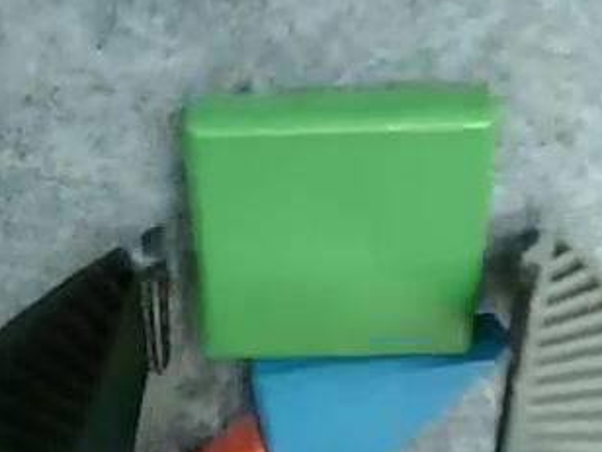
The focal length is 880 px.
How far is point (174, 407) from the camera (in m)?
0.131
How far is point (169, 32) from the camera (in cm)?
10.3
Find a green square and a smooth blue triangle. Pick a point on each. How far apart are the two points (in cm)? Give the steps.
Green square: at (341, 202), depth ≈ 10.3 cm
Smooth blue triangle: at (333, 417), depth ≈ 11.9 cm
Difference across the image ≈ 3.0 cm
Depth difference = 11.9 - 10.3 = 1.6 cm
Total distance = √(difference across the image² + depth difference²) = √(3.0² + 1.6²) = 3.4 cm
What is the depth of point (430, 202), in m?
0.102
